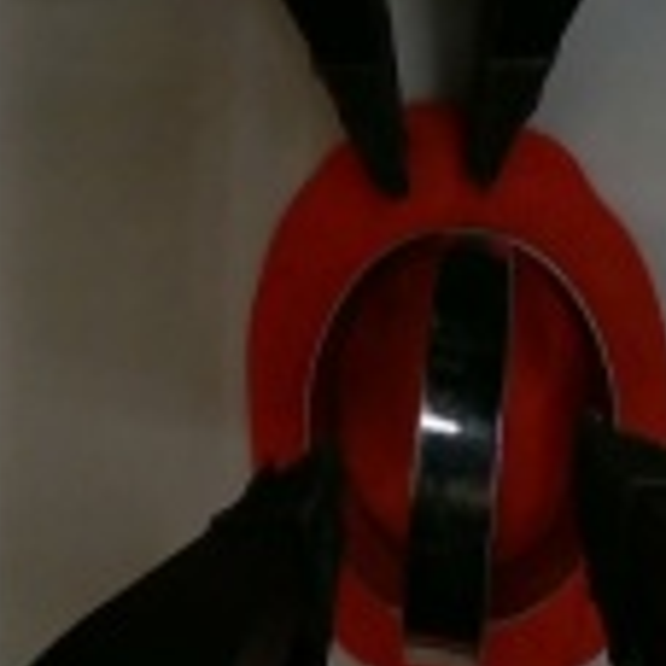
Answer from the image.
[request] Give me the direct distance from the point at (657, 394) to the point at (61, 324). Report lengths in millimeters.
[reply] Just about 130 millimeters.
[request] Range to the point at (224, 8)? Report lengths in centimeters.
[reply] Estimated at 20.1 centimeters.
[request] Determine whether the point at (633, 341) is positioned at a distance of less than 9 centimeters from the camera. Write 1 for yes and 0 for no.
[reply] 0
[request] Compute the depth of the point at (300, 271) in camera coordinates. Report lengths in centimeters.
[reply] It's about 18.0 centimeters away.
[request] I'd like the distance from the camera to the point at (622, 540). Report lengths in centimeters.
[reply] Maybe 11.9 centimeters.
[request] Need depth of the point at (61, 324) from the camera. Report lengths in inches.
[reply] Close to 8.3 inches.
